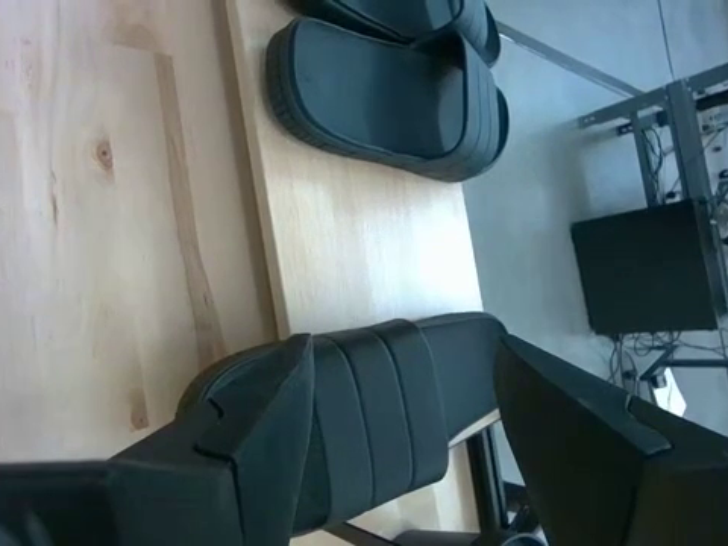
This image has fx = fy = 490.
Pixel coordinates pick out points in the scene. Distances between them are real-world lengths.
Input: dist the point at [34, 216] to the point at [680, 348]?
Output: 3.28 m.
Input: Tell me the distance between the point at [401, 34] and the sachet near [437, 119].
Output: No sachet in view.
